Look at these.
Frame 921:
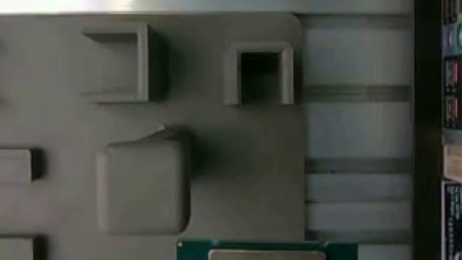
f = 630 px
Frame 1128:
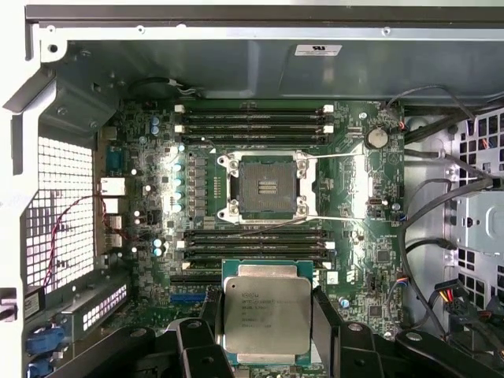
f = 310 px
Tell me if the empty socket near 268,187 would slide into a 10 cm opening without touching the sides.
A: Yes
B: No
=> A
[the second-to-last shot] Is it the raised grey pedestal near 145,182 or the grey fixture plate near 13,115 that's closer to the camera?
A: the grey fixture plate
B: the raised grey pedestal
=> B
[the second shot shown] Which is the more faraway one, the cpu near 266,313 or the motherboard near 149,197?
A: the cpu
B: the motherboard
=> B
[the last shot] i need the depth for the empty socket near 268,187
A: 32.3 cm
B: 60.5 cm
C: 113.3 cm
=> A
